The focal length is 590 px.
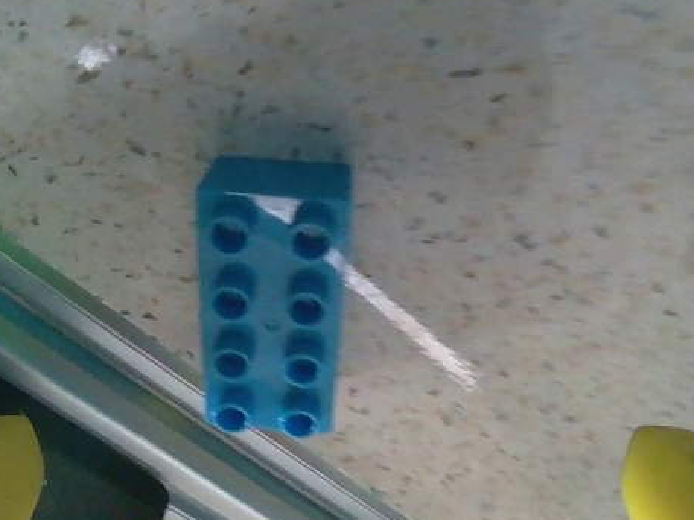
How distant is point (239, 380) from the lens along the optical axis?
5.47 inches

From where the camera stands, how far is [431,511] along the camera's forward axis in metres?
0.189

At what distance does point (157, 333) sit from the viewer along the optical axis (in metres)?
0.157

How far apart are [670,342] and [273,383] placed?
10.2 centimetres

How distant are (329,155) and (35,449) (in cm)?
8.0

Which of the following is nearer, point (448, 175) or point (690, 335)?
point (448, 175)

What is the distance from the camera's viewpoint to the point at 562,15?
4.62 inches

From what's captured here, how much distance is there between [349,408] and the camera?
0.554ft

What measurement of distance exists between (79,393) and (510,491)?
0.131 metres

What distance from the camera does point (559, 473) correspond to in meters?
0.180

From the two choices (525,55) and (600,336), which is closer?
(525,55)

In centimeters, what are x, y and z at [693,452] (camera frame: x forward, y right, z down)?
(8.0, 4.6, 2.5)

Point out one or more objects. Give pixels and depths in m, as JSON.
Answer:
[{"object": "brushed metal rail", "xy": [64, 329], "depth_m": 0.161}, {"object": "blue brick", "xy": [277, 295], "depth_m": 0.129}]

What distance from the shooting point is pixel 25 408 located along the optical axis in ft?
0.556

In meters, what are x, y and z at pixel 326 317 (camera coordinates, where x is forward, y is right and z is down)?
(0.127, -0.004, 0.012)

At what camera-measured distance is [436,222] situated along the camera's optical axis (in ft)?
0.460

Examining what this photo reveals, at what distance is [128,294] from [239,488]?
0.244 feet

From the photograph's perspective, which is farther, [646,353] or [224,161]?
[646,353]
